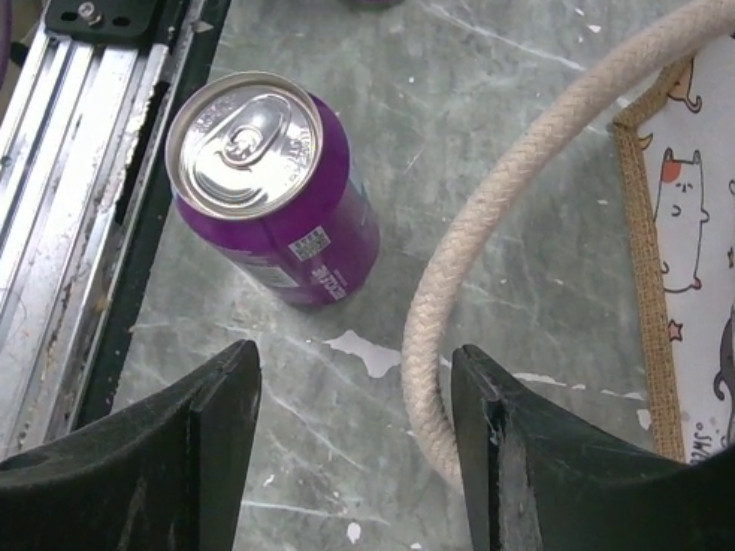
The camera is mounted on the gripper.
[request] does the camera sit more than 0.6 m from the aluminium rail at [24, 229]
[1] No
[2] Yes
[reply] 1
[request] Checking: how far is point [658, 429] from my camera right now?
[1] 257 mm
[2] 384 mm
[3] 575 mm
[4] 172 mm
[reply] 1
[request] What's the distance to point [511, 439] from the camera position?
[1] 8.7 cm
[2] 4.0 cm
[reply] 1
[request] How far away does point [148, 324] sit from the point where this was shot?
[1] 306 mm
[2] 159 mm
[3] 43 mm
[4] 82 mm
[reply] 1
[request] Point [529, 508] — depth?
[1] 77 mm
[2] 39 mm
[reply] 1
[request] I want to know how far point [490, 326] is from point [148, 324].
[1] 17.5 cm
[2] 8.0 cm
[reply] 1
